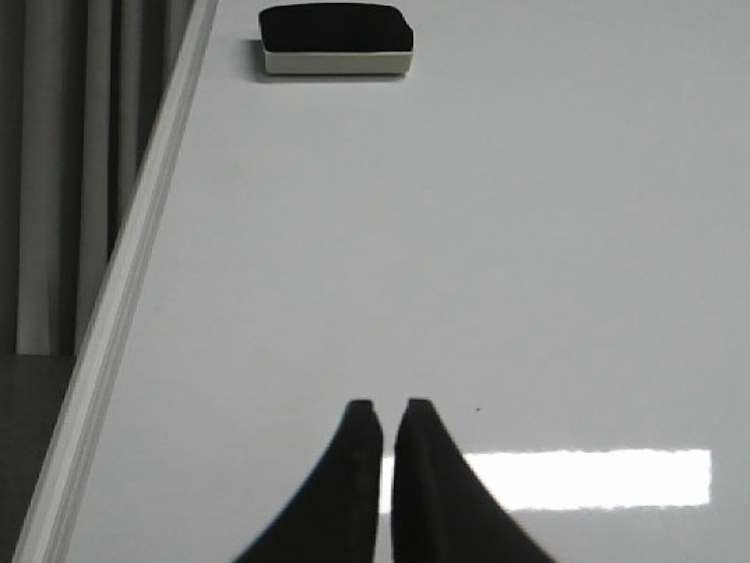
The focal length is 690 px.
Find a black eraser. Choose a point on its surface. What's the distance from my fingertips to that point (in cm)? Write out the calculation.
Where the fingertips would meet: pixel (389, 448), depth ≈ 11.6 cm
Black eraser: pixel (335, 39), depth ≈ 48.1 cm
Forward = object depth - fingertip depth = 48.1 - 11.6 = 36.5 cm
Right of the fingertips ≈ -3.9 cm
Down from the fingertips ≈ -18.2 cm
Straight-line distance = √(forward² + right² + down²) = √(36.5² + (-3.9)² + (-18.2)²) = 41.0 cm
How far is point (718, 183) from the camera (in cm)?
46.4
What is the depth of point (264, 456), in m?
0.326
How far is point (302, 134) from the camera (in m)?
0.455
